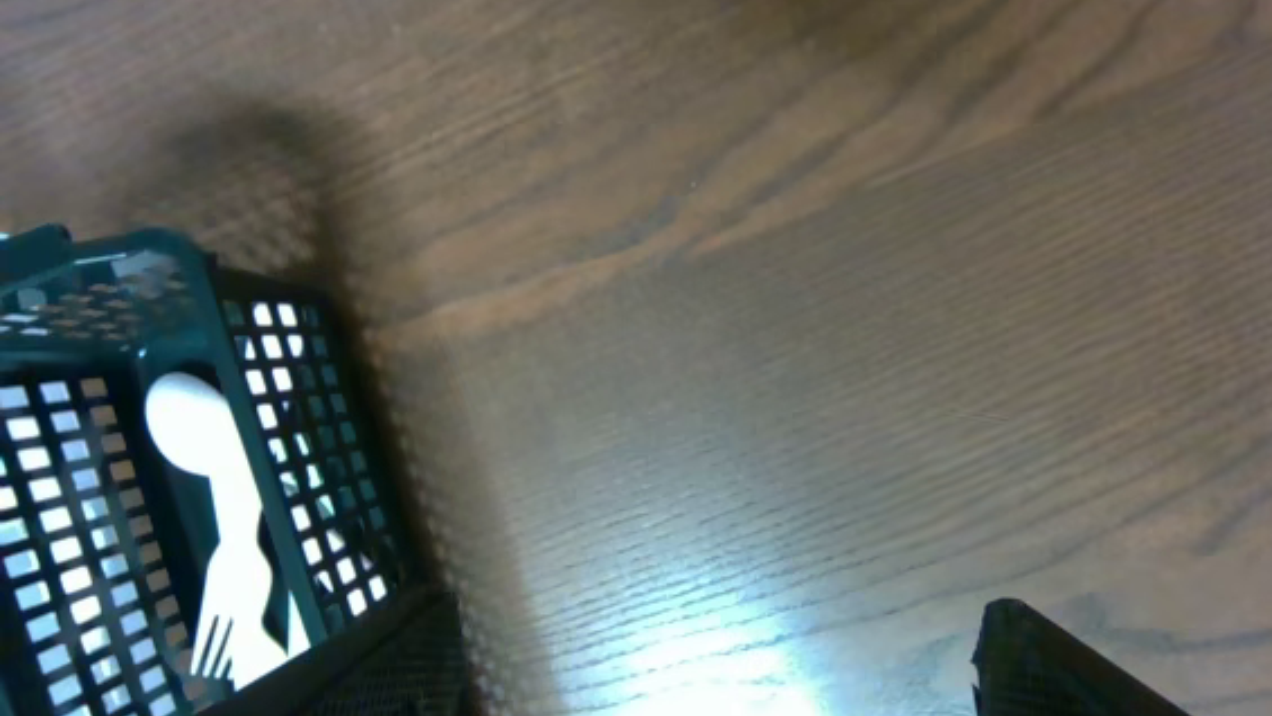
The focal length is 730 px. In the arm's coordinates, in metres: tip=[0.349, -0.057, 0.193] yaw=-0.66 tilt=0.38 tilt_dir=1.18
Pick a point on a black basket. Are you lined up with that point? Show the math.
Black basket: pixel (127, 309)
Where the gripper would land: (769, 439)
Gap right in the picture ≈ -0.245 m
Gap up in the picture ≈ 0.049 m
Picture right, in the arm's axes = (cos(yaw), sin(yaw)) = (cos(-0.66), sin(-0.66)) = (0.790, -0.613)
Picture up, in the arm's axes = (-sin(yaw), cos(yaw)) = (0.613, 0.790)
Move = gap right * picture right + gap up * picture up = -0.245 * (0.790, -0.613) + 0.049 * (0.613, 0.790) = (-0.164, 0.189) m
New position = tip + move = (0.349, -0.057) + (-0.164, 0.189) = (0.185, 0.132) m
Distance to move = sqrt((-0.164)^2 + 0.189^2) = 0.250 m
Lined up (within 0.02 m)? 0.250 >= 0.02, so no
